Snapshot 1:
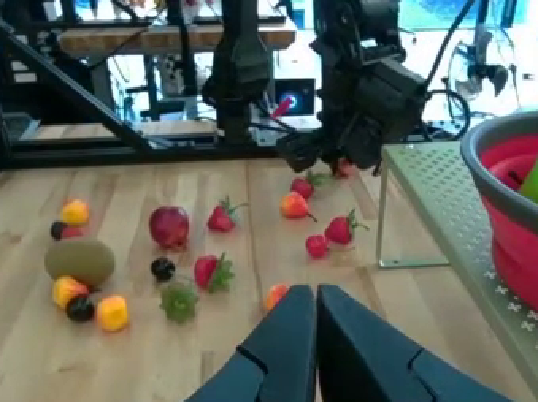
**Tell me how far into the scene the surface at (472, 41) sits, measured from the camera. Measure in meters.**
3.420 meters

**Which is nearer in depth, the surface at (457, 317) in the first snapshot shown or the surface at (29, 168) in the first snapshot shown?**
the surface at (457, 317) in the first snapshot shown

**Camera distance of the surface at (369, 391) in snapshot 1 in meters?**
0.066 meters

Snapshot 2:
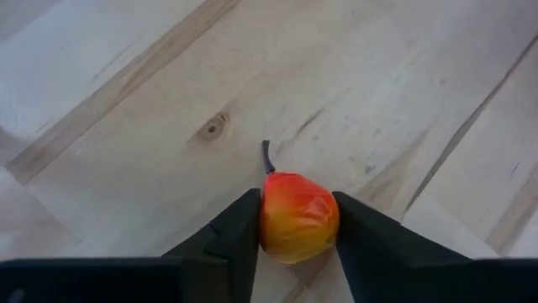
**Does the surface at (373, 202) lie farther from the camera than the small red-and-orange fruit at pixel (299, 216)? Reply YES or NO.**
YES

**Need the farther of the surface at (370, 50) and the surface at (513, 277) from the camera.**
the surface at (370, 50)

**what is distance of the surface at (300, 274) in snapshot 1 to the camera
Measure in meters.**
0.547 meters

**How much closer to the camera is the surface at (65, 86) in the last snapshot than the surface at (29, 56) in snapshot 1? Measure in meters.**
0.612 meters

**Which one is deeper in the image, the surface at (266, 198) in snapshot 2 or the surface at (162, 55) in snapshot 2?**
the surface at (162, 55) in snapshot 2

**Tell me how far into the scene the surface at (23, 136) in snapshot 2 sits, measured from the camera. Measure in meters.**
0.106 meters

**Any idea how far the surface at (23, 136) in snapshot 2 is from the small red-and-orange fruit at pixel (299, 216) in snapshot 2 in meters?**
0.112 meters

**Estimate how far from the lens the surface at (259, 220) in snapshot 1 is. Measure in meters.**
0.646 meters

